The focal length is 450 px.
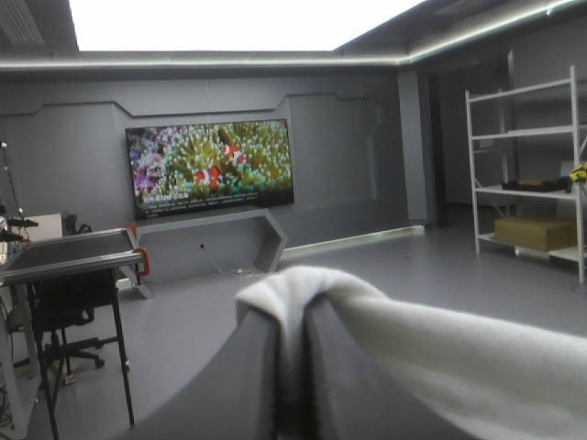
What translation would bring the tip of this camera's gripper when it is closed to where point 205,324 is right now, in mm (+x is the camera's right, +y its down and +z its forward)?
(-638, 941, 3341)

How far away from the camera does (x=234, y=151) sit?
5.085 meters

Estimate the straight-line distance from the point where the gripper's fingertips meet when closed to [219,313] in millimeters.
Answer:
3714

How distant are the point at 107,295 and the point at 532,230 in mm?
3387

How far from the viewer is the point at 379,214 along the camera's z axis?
5728 millimetres

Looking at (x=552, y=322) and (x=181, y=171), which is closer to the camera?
(x=552, y=322)

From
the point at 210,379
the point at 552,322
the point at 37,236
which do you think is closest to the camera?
the point at 210,379

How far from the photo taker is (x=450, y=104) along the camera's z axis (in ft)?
19.506

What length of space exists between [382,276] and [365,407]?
13.555 ft

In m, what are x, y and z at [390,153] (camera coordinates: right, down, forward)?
(1.291, -0.565, 5.824)

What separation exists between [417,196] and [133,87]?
358.2cm

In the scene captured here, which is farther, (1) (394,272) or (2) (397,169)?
(2) (397,169)

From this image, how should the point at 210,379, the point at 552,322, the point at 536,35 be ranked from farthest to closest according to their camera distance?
the point at 536,35 → the point at 552,322 → the point at 210,379

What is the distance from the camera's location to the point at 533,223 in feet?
13.063

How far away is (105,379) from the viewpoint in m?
2.757

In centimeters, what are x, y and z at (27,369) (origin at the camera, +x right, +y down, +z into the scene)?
(-159.6, 105.1, 278.6)

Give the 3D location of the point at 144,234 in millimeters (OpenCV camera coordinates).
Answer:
(-1452, 369, 4551)

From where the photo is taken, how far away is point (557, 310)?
114.96 inches

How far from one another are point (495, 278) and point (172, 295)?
2859 millimetres

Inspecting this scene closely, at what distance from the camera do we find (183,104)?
5.022 meters

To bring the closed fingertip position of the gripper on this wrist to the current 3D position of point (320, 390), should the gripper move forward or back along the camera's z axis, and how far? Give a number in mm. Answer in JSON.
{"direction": "back", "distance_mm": 49}

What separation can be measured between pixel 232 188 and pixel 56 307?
2898mm

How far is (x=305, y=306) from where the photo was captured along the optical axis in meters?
0.102

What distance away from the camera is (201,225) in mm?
4698

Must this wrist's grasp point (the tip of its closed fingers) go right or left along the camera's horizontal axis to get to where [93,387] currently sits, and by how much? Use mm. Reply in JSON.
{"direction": "left", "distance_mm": 1151}

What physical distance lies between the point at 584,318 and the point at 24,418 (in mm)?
3123
